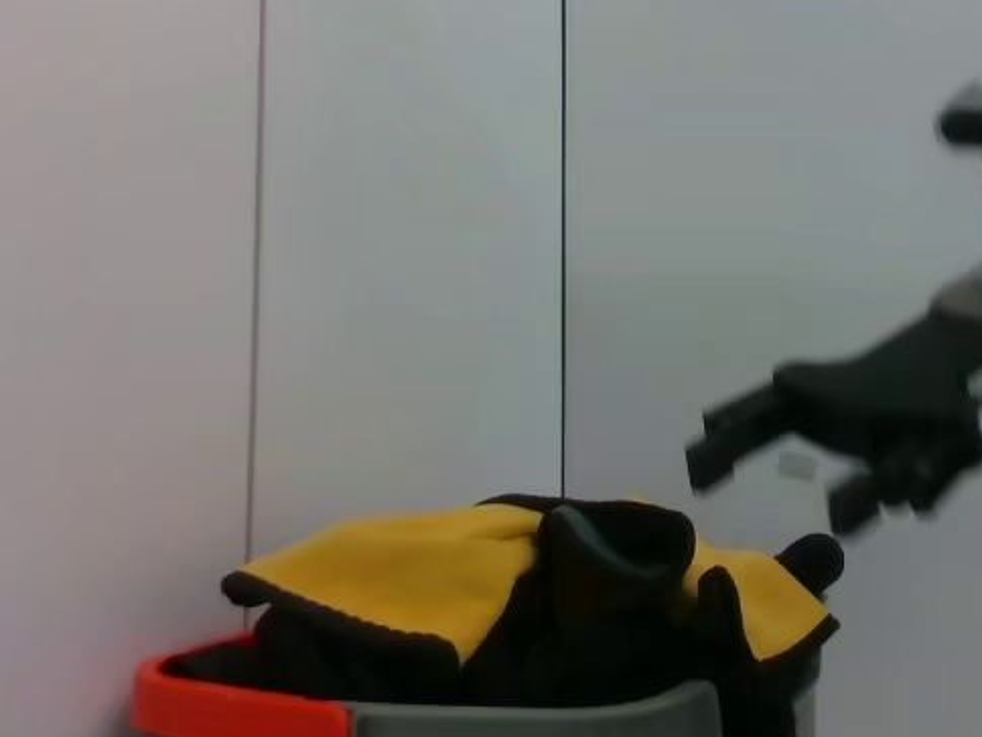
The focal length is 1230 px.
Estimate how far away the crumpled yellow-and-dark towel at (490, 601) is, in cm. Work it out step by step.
Actual span ≈ 27.4 cm
Endpoints: (244, 567), (820, 648)
Apparent span = sqrt((820 - 244)^2 + (648 - 567)^2) = 582 px
Depth = focal length * actual span / apparent span = 1230 * 27.4 / 582 = 57.9 cm
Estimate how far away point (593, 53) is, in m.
1.027
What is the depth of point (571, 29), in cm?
103.7
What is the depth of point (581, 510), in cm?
60.4
